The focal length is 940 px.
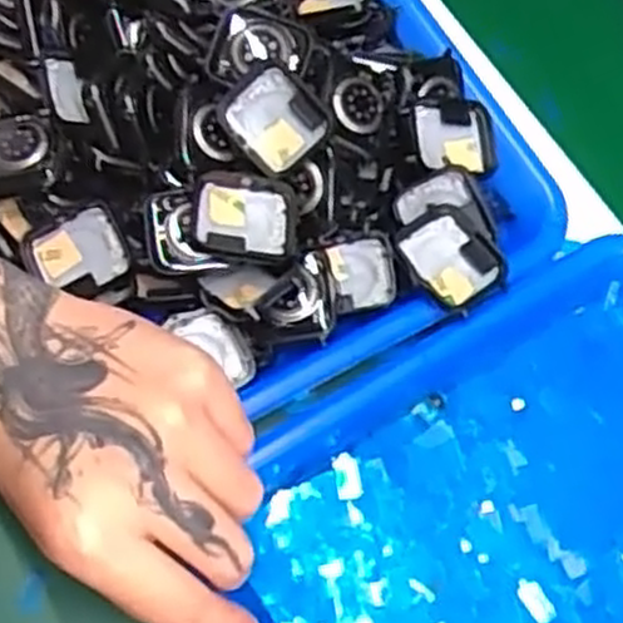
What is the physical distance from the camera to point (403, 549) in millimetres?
385

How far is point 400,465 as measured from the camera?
0.396 metres

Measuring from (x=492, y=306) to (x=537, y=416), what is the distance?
50 mm

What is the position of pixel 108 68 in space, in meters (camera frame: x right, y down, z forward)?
(-0.086, -0.104, 0.388)

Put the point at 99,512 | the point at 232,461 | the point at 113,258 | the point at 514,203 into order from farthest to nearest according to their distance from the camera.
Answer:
the point at 514,203 > the point at 113,258 > the point at 232,461 > the point at 99,512

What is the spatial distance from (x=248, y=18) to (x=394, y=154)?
3.44 inches

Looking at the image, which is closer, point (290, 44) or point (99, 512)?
point (99, 512)

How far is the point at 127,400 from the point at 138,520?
36 millimetres

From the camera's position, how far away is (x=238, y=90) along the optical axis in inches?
15.18

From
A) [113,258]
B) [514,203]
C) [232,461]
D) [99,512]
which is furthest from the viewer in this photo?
[514,203]

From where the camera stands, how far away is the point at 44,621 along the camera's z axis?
0.366m

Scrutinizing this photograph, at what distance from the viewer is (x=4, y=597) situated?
1.205 feet

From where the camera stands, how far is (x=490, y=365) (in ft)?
1.358

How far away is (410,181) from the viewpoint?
0.405 meters

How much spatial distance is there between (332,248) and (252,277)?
0.136 ft

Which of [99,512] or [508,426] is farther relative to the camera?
[508,426]

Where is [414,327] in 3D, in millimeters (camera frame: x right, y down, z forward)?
(43, 6, 397)

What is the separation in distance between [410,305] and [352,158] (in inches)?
2.69

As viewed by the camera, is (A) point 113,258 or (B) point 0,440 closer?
(B) point 0,440

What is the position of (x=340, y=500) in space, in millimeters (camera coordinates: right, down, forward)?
(11, 77, 389)

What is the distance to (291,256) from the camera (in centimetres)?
37.7

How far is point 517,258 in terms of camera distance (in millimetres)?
411

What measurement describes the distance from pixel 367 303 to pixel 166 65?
13.4cm
